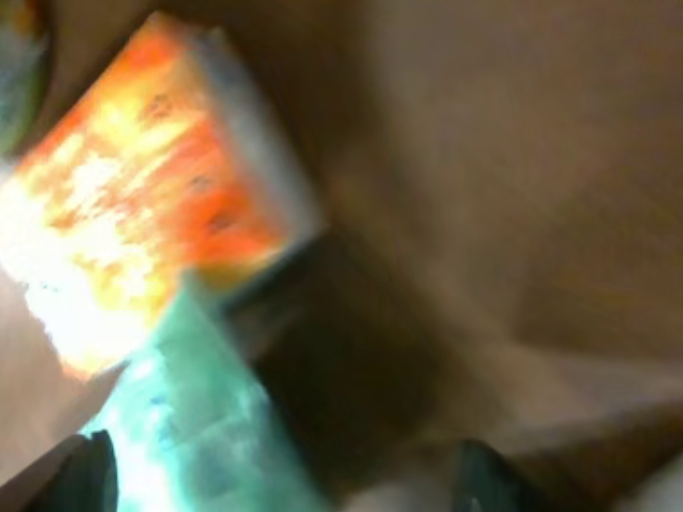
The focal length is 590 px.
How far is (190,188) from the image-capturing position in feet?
0.35

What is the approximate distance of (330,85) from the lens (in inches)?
4.79

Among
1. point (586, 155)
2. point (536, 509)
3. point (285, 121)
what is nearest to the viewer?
point (536, 509)

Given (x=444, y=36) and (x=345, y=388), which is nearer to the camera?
(x=444, y=36)

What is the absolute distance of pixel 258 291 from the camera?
138 millimetres

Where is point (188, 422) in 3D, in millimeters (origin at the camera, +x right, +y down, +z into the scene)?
(-28, 31, 104)

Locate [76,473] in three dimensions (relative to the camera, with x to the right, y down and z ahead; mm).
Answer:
(-39, 32, 82)

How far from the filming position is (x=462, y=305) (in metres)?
0.12

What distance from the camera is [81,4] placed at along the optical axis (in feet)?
0.48

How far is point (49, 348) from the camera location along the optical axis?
6.93 inches

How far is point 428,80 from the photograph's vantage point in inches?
4.48

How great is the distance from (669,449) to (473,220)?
0.169 ft

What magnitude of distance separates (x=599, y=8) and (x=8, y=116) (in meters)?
0.14

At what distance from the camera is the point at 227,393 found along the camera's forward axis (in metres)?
0.11

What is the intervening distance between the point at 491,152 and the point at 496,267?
21 mm

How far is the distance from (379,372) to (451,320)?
0.067 feet

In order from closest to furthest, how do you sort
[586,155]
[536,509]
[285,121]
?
[536,509], [586,155], [285,121]

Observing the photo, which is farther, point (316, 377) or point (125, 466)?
point (316, 377)

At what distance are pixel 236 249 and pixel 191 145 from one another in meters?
0.02

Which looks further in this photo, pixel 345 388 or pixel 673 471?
pixel 345 388

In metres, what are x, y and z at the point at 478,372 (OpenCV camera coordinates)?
(0.027, 0.023, 0.119)

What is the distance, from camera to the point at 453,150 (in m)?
0.11

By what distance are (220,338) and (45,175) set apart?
0.05 meters
